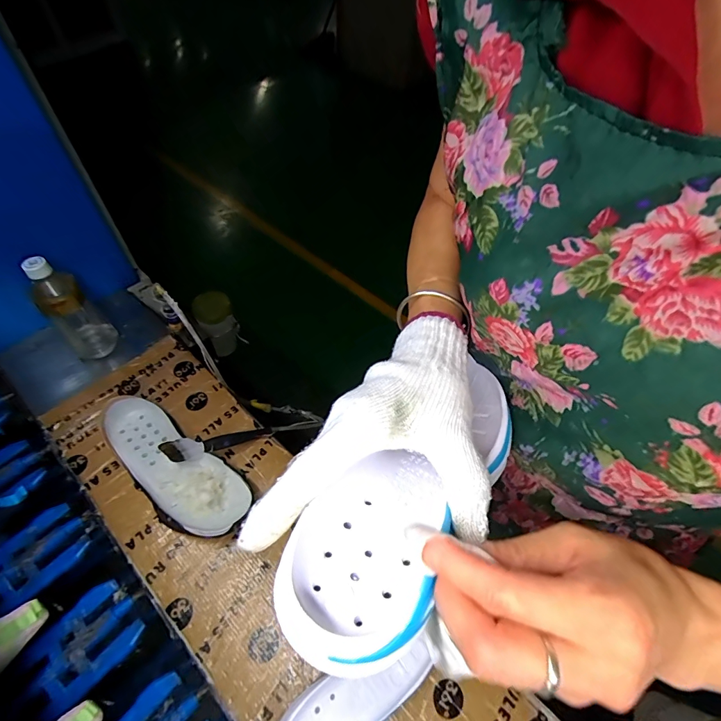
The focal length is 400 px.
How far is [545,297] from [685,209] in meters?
0.060

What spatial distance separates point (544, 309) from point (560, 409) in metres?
0.075

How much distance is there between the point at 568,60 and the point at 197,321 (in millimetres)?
751

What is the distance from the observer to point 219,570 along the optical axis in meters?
0.499

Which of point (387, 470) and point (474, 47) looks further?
point (387, 470)

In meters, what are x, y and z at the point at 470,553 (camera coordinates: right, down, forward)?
(0.046, 0.081, 0.165)

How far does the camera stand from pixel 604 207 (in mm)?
157

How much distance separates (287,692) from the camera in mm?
433

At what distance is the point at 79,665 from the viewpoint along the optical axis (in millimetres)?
470

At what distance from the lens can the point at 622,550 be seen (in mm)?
177

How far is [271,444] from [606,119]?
0.550m

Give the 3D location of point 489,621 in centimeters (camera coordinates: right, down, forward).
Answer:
(4.9, 9.9, 15.0)

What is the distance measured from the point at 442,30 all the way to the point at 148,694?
2.235ft

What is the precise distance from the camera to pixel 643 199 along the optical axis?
5.84 inches

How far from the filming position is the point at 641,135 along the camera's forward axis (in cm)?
14.3

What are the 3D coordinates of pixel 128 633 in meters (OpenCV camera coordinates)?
(-0.290, 0.340, 0.493)

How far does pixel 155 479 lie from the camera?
54.4 centimetres

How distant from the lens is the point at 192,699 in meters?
0.456

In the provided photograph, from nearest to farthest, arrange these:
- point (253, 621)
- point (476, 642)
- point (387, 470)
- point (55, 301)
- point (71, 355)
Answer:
point (476, 642)
point (387, 470)
point (253, 621)
point (55, 301)
point (71, 355)

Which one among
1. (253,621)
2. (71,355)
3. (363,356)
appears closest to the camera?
(253,621)

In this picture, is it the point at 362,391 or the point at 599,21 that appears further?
the point at 362,391

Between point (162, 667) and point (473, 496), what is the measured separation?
0.692 meters

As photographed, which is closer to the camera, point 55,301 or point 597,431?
point 597,431
